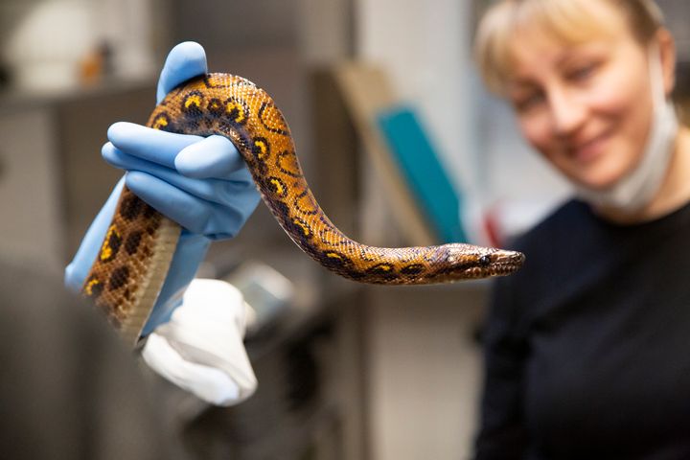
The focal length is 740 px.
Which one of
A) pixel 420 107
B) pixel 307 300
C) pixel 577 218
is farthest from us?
pixel 420 107

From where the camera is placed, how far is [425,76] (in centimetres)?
254

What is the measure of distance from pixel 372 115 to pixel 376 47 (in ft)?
1.26

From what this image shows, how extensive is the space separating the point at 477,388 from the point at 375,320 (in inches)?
16.5

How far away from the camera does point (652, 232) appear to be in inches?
40.8

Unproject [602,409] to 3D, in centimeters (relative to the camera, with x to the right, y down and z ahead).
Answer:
(36, 25, 103)

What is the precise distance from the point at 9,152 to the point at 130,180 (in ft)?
2.85

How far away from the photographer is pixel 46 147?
136 centimetres

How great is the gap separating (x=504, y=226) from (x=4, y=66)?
140 centimetres

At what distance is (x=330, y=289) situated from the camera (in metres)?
2.16

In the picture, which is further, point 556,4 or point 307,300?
point 307,300

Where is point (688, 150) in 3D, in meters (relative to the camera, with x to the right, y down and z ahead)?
(0.49, -0.11, 1.07)

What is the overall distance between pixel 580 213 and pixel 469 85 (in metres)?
1.45

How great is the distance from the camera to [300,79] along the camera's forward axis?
193cm

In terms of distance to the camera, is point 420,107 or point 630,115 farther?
point 420,107

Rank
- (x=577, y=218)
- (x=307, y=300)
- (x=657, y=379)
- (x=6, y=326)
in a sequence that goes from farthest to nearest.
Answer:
(x=307, y=300) → (x=577, y=218) → (x=657, y=379) → (x=6, y=326)

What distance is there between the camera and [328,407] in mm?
2121

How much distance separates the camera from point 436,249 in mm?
615

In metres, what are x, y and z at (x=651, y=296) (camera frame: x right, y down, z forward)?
(0.42, 0.09, 1.01)

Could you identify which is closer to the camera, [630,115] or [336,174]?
[630,115]

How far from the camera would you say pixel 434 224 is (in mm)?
2176

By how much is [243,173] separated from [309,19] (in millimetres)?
1542

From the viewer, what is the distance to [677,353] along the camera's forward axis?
3.16ft
